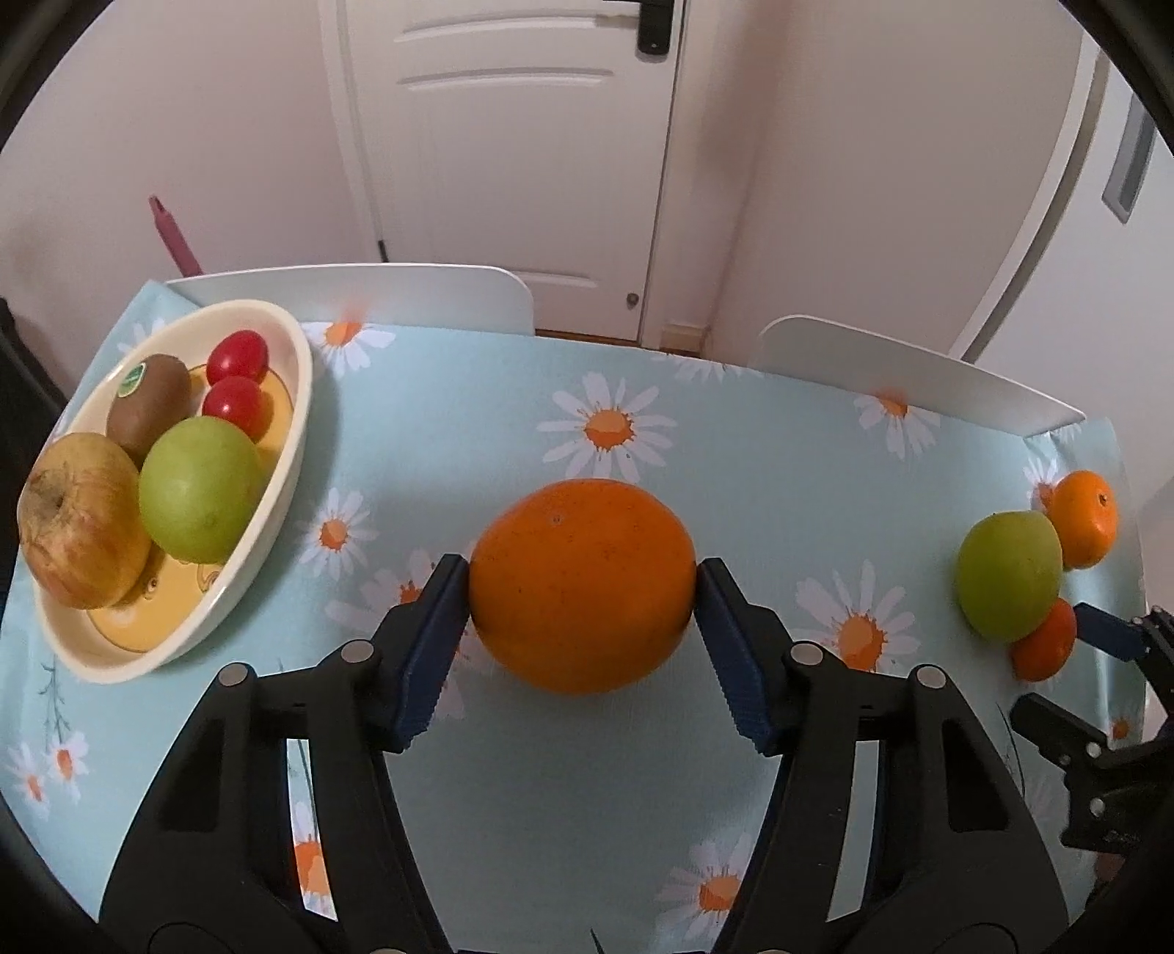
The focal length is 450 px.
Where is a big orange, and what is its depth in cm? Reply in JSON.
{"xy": [580, 577], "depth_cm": 9.4}
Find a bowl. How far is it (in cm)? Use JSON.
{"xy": [295, 372], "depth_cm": 15.6}
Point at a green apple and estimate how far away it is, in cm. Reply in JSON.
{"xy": [202, 481], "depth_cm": 10.1}
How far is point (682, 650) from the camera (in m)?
0.131
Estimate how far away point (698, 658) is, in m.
0.129
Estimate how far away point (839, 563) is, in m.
0.148
